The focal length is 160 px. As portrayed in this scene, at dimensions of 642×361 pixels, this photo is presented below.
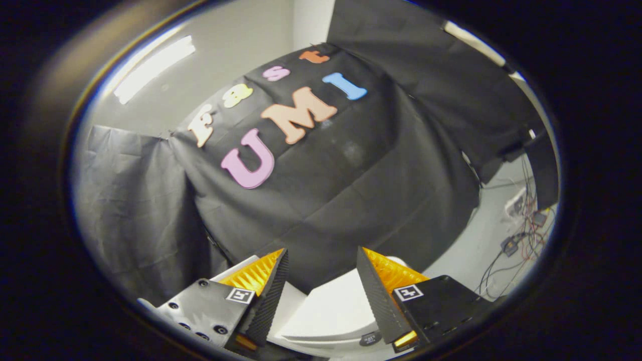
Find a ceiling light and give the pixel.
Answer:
(153, 67)

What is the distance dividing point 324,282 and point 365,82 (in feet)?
4.509

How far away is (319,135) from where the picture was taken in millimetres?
805

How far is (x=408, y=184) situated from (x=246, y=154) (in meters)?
0.885

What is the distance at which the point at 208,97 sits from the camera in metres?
0.827

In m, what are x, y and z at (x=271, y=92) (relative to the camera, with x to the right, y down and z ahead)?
(-0.338, -0.684, 0.833)

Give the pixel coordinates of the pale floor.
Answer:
(476, 250)

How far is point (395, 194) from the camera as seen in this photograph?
2.504ft

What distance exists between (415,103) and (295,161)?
0.877 m

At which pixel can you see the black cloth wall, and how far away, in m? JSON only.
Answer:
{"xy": [351, 201], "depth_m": 0.769}

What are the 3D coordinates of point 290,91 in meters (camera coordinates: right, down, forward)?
(-0.211, -0.669, 0.827)

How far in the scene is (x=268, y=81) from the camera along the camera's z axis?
840 mm

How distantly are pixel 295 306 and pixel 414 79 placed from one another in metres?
1.397

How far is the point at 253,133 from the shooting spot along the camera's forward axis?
2.660ft

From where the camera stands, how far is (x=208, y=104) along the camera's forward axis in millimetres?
818

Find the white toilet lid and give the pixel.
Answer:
[336,313]

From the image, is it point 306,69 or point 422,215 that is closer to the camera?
point 422,215

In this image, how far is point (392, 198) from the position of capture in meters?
0.761

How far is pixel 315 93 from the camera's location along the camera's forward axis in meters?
0.827

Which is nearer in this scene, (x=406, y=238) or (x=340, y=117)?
(x=406, y=238)
